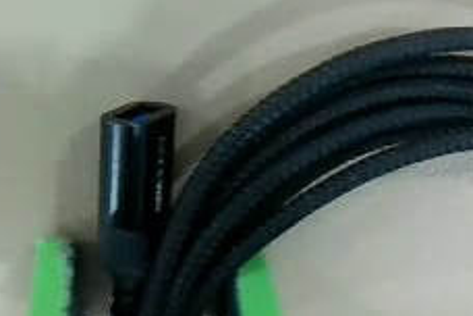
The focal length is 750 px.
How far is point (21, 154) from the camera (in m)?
0.150
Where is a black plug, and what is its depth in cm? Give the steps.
Pixel: (140, 163)
Edge pixels: (98, 202), (169, 204)
Span in the image = √((169 − 98)² + (204 − 202)²) = 71 px
Physical span ≈ 1.3 cm
Distance from the camera = focal length × physical span / span in the image = 750 × 1.3 / 71 = 13.7 cm
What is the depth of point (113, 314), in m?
0.145
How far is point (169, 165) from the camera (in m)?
0.139
